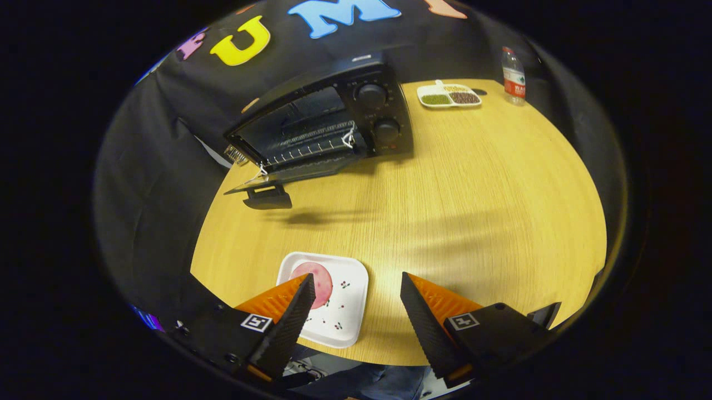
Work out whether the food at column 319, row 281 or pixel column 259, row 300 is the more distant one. the food at column 319, row 281
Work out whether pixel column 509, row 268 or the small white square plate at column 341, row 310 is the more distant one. the small white square plate at column 341, row 310
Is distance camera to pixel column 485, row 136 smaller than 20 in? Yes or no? yes
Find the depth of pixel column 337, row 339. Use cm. 19.1 cm
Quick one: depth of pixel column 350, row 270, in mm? 234 mm
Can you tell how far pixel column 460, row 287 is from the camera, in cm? 17.3 cm
